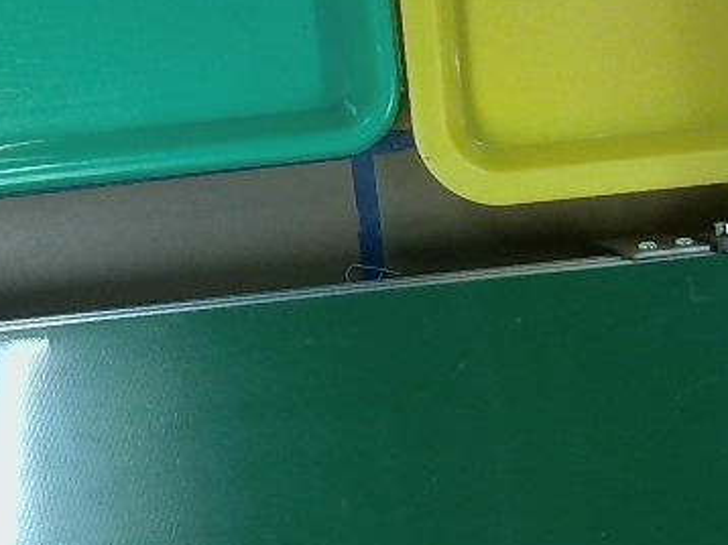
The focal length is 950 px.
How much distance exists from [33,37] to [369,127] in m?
0.15

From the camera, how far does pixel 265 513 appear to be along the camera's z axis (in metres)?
0.38

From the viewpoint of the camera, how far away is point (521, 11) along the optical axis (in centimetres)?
41.7

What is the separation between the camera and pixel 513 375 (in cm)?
37.2

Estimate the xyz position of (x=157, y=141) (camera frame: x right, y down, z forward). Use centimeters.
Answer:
(-8.7, -5.5, 41.4)

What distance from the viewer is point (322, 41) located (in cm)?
41.9

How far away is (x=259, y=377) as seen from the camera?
1.222ft

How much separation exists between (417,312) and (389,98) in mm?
95

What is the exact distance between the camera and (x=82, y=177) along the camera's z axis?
405mm

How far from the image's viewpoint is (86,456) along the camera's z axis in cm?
37.7

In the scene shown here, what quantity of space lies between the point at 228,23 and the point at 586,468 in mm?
242

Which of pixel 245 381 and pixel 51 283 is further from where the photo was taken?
pixel 51 283

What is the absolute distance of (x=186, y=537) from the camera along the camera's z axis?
382 millimetres

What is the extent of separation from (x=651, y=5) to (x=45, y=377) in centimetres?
29.8

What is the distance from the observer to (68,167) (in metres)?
0.41

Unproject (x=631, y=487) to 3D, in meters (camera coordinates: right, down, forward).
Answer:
(0.110, 0.088, 0.378)

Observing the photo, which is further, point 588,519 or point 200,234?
point 200,234

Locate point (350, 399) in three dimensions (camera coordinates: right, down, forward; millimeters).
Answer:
(-5, 50, 373)

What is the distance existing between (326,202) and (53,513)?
174mm

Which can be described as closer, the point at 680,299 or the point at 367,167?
the point at 680,299

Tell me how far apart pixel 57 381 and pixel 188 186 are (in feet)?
0.35
